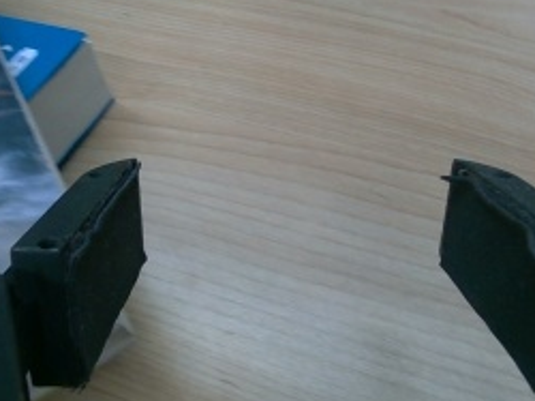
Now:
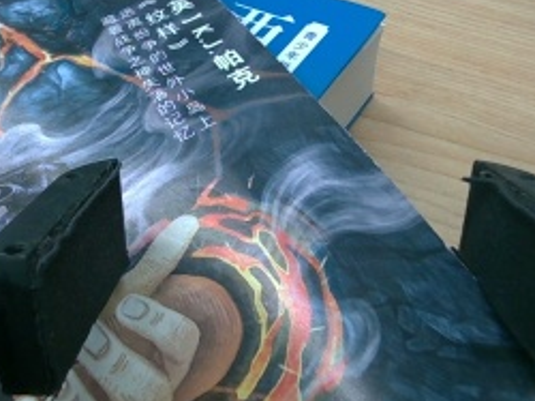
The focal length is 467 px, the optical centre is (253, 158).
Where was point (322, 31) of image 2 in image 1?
[31, 54]
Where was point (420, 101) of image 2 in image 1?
[151, 99]
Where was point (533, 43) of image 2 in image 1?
[243, 39]
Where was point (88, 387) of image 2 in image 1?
out of view
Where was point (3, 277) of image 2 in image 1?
on the gripper
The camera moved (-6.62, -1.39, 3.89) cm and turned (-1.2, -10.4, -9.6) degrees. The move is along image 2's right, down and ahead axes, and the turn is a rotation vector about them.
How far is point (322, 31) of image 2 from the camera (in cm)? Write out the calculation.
Match in image 1: (31, 54)
Lens distortion: small
Corrected for the turn = (31, 54) rotated by (1.2, 10.4, 9.6) degrees = (146, 24)
Shift in x = 146 - 322 = -176 px
Pixels from centre = 146 - 253 = -107 px
Depth = (focal length * move right - pixels from centre * move ahead) / shift = (467 * (-6.62) - (-107) * 3.89) / (-176) = (-3091.54 - (-416.23)) / (-176) = -2675.31 / (-176) = 15.2 cm
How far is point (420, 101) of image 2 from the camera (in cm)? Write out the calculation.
Match in image 1: (151, 99)
Lens distortion: small
Corrected for the turn = (151, 99) rotated by (1.2, 10.4, 9.6) degrees = (249, 81)
Shift in x = 249 - 420 = -171 px
Pixels from centre = 249 - 253 = -4 px
Depth = (focal length * move right - pixels from centre * move ahead) / shift = (467 * (-6.62) - (-4) * 3.89) / (-171) = (-3091.54 - (-15.56)) / (-171) = -3075.98 / (-171) = 18.0 cm
